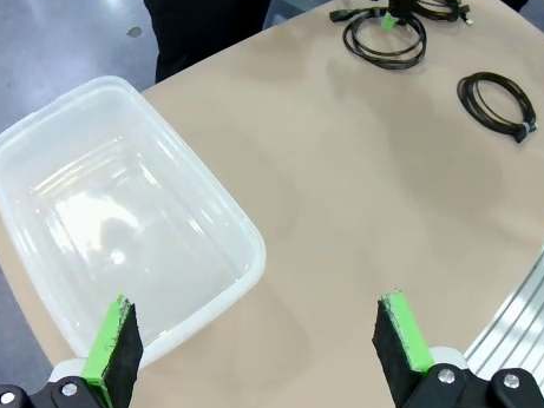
| the point at (x=459, y=99) distance to camera | 27.4 inches |
| camera-to-point at (x=223, y=171) distance | 23.0 inches |
| estimated 3D distance, the point at (x=11, y=28) to the point at (x=459, y=99) | 96.3 inches |
| Distance (the point at (x=61, y=289), the point at (x=218, y=267)) | 7.5 inches |
